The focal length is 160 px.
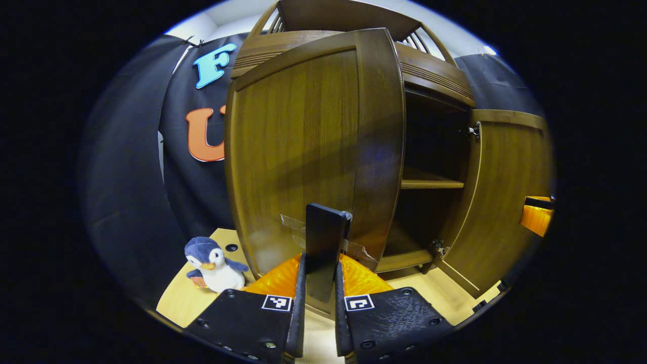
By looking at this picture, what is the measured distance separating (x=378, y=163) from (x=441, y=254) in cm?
47.0

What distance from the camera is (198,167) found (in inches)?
22.50

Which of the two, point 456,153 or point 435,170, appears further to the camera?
point 435,170

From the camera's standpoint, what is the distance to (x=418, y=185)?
0.28 m

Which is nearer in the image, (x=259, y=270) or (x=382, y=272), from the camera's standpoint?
(x=259, y=270)

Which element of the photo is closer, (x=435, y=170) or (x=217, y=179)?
(x=435, y=170)

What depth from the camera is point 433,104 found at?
262mm

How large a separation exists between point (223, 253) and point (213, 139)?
0.53 metres

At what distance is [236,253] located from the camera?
514 mm

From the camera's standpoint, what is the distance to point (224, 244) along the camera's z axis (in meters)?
0.56

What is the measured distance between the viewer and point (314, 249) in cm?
11.7

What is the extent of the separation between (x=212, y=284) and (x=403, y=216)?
75.7cm

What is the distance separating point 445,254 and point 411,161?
1.221 ft

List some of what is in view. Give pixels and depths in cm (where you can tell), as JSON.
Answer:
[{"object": "plush penguin", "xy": [211, 265], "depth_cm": 25.5}, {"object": "pale floor", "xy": [445, 298]}]

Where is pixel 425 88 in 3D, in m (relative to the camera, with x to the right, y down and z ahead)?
(0.197, -0.205, 0.210)

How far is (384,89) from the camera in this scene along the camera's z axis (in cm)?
10.1

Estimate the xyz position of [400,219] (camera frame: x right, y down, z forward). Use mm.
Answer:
(356, 188, 658)

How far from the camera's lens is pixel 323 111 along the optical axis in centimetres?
13.7
